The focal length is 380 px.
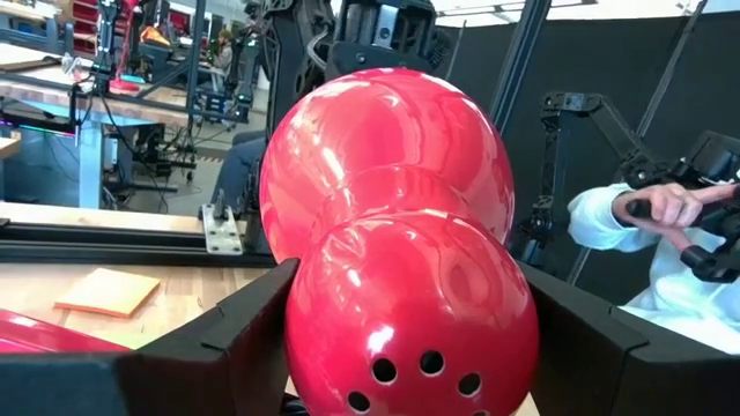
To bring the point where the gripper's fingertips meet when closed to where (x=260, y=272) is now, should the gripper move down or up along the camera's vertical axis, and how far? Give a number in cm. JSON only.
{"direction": "down", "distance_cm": 7.4}

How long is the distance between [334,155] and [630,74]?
2.409 metres

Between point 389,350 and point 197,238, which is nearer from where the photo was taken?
point 389,350

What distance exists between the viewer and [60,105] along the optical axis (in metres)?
1.417

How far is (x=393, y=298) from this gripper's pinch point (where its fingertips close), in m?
0.044

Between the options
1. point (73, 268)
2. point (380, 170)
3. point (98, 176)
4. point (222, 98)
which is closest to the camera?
point (380, 170)

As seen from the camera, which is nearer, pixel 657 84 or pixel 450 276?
pixel 450 276

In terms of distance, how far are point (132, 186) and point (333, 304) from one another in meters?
2.739

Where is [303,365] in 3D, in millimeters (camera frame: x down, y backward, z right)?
(30, -71, -13)

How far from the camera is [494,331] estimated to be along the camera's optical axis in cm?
6.7

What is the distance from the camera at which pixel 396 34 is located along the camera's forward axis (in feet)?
0.749

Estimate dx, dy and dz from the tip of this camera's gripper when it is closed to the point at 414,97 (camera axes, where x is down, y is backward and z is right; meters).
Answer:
(-0.053, -0.004, 0.003)

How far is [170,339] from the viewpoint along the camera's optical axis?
62 mm

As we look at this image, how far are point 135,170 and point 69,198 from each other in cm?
82.2

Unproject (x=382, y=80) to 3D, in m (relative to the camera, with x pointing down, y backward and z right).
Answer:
(-0.041, -0.118, 0.003)

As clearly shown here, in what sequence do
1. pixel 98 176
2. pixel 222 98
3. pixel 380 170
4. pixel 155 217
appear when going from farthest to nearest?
pixel 222 98 > pixel 98 176 > pixel 155 217 > pixel 380 170

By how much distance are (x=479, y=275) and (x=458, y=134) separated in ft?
0.174

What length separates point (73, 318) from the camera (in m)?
0.392

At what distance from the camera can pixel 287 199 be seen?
4.60 inches

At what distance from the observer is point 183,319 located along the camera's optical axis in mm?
430

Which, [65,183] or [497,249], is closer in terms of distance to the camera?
[497,249]

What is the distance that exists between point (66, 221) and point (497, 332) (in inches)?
26.59

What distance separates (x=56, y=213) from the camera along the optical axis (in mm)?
567

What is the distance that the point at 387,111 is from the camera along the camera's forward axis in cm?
11.0

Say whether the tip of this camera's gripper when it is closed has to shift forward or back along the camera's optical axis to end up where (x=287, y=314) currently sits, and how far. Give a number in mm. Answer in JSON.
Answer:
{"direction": "back", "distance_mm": 29}

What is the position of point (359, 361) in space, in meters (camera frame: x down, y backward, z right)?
(0.026, -0.066, -0.002)
